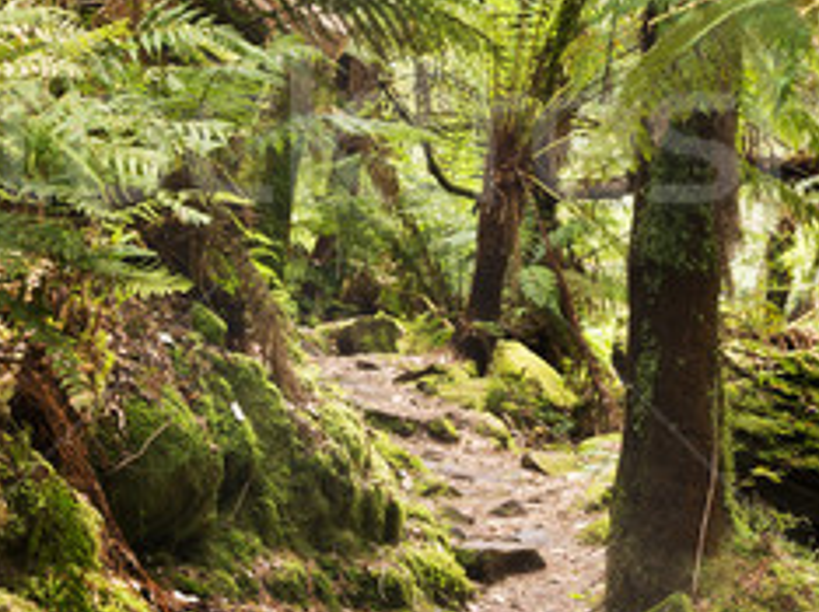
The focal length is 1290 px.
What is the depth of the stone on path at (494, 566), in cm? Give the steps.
Opposite edges: (457, 563), (546, 563)
Physical size ≈ 35.6 cm
Apparent size = 546 − 457 = 89 px
Distance = focal length × physical size / apparent size = 1290 × 35.6 / 89 = 516.0 cm
